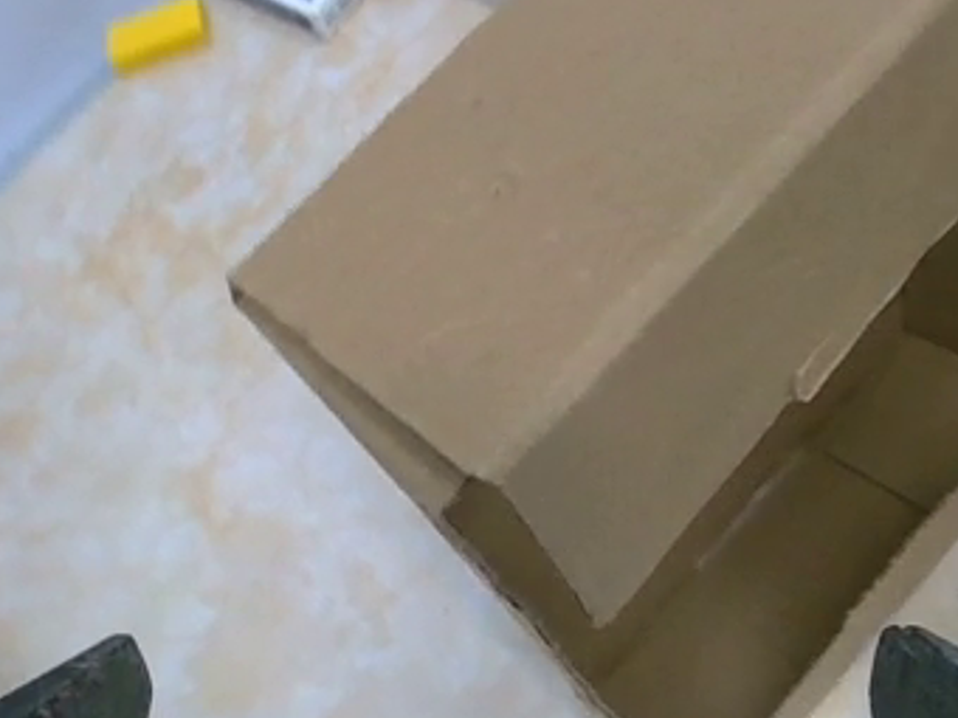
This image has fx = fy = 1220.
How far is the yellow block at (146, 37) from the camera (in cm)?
61.0
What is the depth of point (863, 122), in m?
0.188
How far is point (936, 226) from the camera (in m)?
0.232
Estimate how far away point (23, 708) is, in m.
0.117
